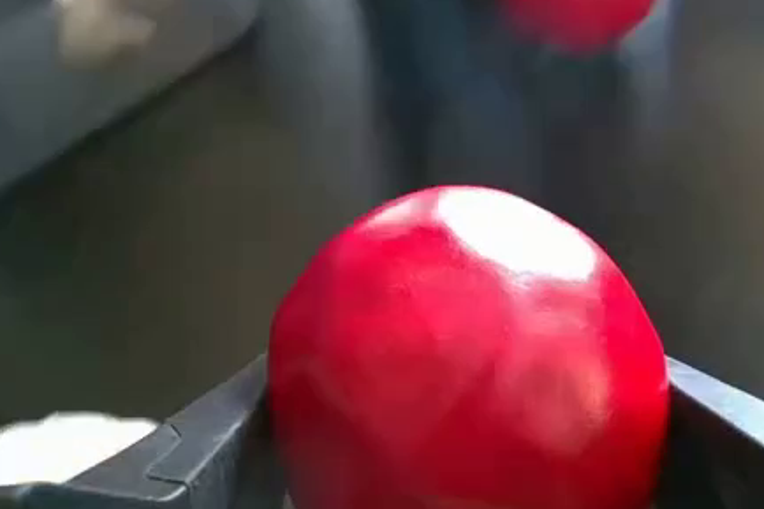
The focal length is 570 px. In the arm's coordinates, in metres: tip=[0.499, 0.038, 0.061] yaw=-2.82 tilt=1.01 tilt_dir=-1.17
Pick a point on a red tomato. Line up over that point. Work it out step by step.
Red tomato: at (470, 381)
Spot straight below the gripper: (475, 375)
Gap right in the image: about 0.001 m
Gap up in the image: about -0.020 m
Image right, in the arm's axes = (cos(yaw), sin(yaw)) = (cos(-2.82), sin(-2.82)) = (-0.949, -0.316)
Image up, in the arm's axes = (-sin(yaw), cos(yaw)) = (0.316, -0.949)
Move = gap right * image right + gap up * image up = 0.001 * (-0.949, -0.316) + (-0.020) * (0.316, -0.949) = (-0.007, 0.019) m
Goal = tip + move = (0.499, 0.038) + (-0.007, 0.019) = (0.492, 0.057) m
Length of the move = sqrt((-0.007)^2 + 0.019^2) = 0.02025 m
Lined up before moving (within 0.02 m)? 0.02025 >= 0.02, so no
